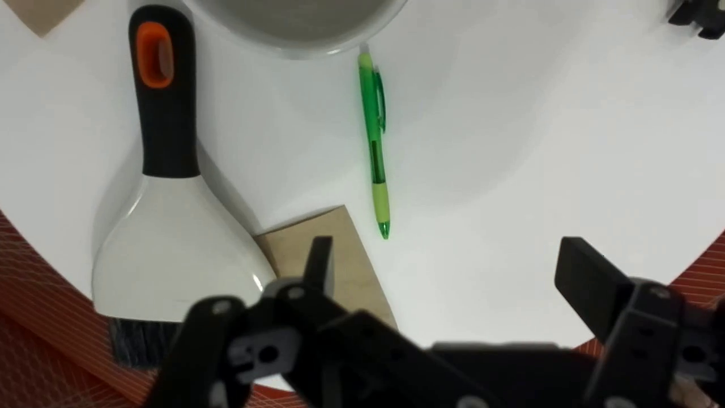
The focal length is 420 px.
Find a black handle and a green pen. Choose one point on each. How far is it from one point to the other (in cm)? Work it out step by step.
Black handle: at (160, 27), depth: about 24.2 cm
Green pen: at (371, 83), depth: about 27.8 cm
Gap in the image plane: about 12.5 cm
Depth gap = 27.8 - 24.2 = 3.6 cm
Total distance = sqrt(gap in the image plane^2 + depth gap^2) = sqrt(12.5^2 + 3.6^2) = 13.0 cm
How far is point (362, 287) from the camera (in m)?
0.360
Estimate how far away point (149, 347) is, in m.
0.334
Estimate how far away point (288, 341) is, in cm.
11.4
